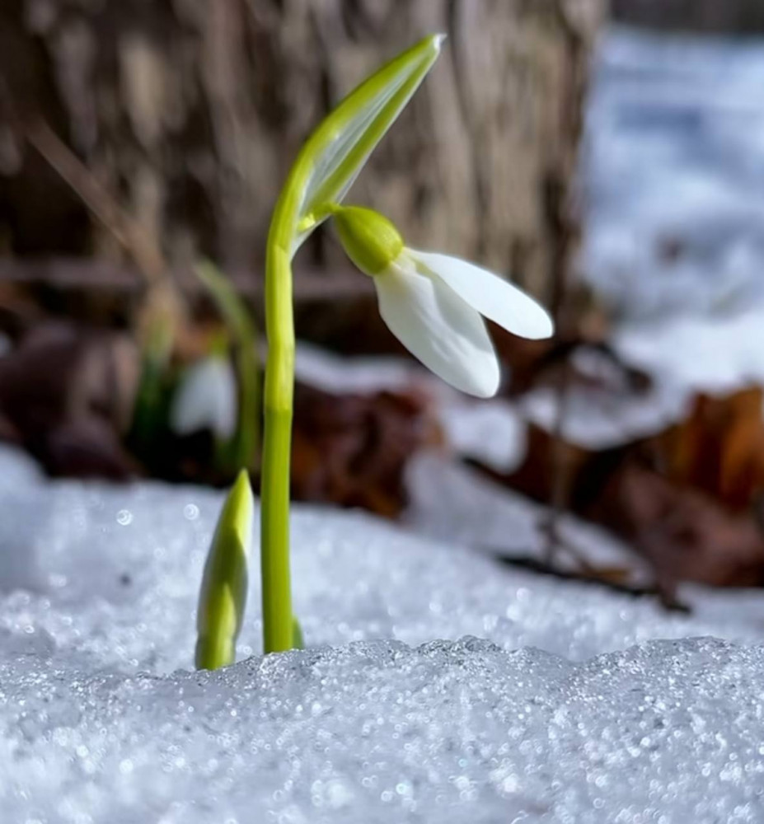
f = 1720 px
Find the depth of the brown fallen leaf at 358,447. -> ~43 centimeters
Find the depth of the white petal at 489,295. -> ~22 centimeters
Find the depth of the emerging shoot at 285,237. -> ~22 centimeters
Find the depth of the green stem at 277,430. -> ~22 centimeters
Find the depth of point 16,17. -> ~50 centimeters
